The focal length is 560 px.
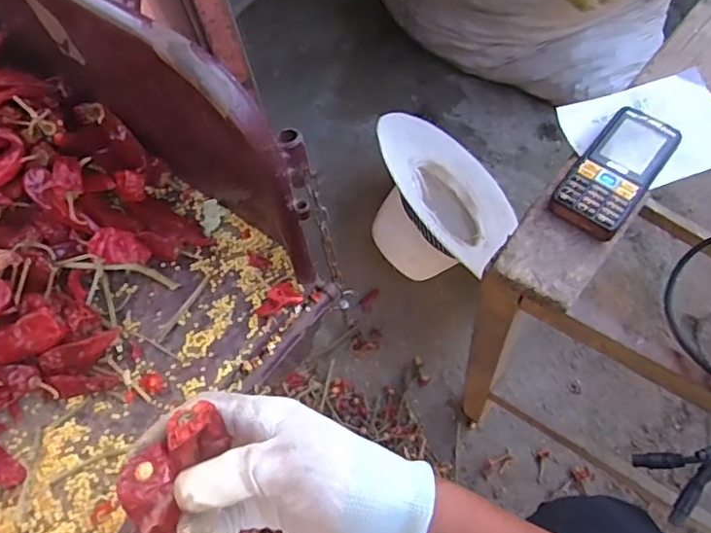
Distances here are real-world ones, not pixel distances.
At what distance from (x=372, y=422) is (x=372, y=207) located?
1.207ft

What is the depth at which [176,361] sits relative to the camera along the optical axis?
47.2 centimetres

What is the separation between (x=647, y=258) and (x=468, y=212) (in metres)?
0.295

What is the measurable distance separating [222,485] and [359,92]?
93.9 centimetres

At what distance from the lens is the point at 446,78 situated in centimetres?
116.1

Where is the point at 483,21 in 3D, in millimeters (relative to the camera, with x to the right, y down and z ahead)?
(225, -424, 985)

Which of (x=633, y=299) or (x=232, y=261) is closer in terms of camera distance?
(x=232, y=261)

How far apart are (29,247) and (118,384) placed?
0.465ft

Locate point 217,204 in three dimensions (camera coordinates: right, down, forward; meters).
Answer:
(-0.130, -0.058, 0.541)

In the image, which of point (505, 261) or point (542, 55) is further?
point (542, 55)

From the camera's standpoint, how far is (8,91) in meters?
0.523

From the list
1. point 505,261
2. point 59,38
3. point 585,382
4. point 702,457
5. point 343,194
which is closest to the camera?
point 702,457

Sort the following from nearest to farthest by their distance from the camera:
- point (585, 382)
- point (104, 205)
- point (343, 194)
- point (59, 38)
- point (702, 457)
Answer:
1. point (702, 457)
2. point (59, 38)
3. point (104, 205)
4. point (585, 382)
5. point (343, 194)

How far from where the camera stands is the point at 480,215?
0.919 meters

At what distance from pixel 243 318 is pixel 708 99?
44.5 cm

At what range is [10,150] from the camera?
514 millimetres

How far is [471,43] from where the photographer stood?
3.332ft

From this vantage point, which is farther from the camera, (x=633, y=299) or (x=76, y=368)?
(x=633, y=299)

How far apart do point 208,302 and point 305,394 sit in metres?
0.363

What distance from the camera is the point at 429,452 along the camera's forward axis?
78.5 cm

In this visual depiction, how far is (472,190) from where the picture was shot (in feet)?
3.072

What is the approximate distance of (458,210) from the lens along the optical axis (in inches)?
36.48

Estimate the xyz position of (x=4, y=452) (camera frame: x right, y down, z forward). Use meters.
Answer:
(-0.270, 0.144, 0.437)
